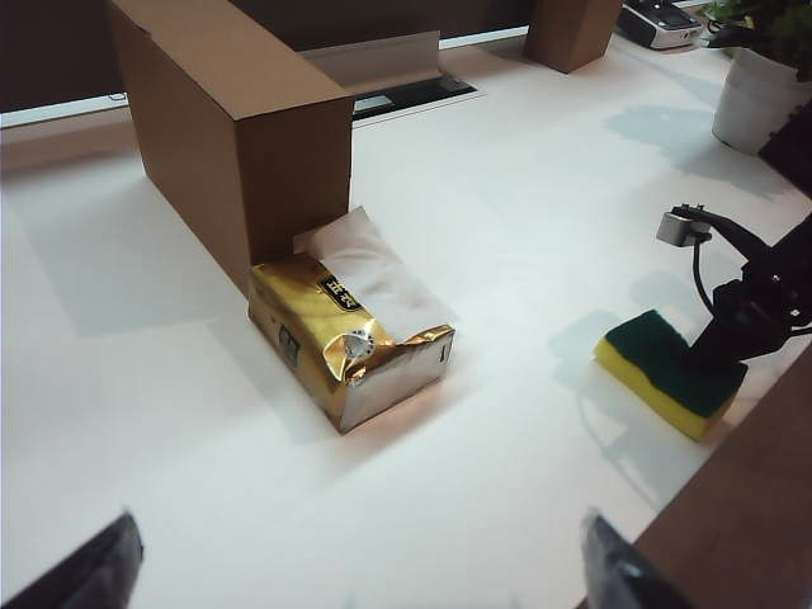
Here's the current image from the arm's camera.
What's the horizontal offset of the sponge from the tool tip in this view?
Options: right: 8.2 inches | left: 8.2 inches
right: 8.2 inches

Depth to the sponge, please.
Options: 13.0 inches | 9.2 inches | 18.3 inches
18.3 inches

